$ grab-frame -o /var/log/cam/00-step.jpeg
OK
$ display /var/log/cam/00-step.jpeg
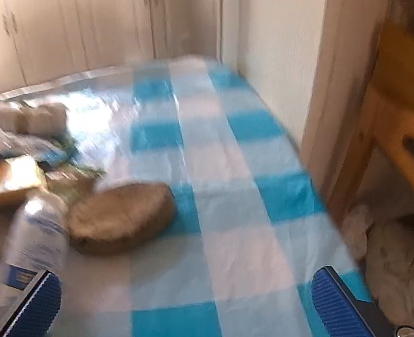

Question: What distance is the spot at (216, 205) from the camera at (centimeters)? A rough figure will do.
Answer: about 25 centimeters

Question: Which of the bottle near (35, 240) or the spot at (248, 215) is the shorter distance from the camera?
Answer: the bottle near (35, 240)

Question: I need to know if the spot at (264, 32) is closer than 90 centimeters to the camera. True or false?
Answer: true

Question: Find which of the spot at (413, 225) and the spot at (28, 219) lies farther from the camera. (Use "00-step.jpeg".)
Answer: the spot at (413, 225)

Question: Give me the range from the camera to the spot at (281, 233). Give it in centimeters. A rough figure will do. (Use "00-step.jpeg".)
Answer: about 23 centimeters

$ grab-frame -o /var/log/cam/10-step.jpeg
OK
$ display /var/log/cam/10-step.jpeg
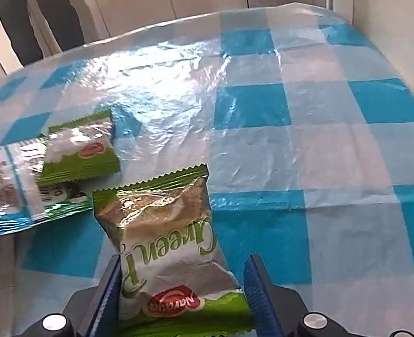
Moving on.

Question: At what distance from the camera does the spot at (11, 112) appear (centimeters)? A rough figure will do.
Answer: about 31 centimeters

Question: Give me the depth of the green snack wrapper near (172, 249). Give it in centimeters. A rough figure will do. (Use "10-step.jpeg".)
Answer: about 11 centimeters

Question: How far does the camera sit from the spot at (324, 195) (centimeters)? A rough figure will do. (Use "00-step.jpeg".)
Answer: about 39 centimeters

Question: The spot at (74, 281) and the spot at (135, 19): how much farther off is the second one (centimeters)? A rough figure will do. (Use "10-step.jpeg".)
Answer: about 143 centimeters

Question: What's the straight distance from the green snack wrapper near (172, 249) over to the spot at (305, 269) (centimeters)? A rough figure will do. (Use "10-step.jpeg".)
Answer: about 7 centimeters

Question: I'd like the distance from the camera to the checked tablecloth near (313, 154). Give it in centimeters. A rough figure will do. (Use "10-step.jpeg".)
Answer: about 18 centimeters

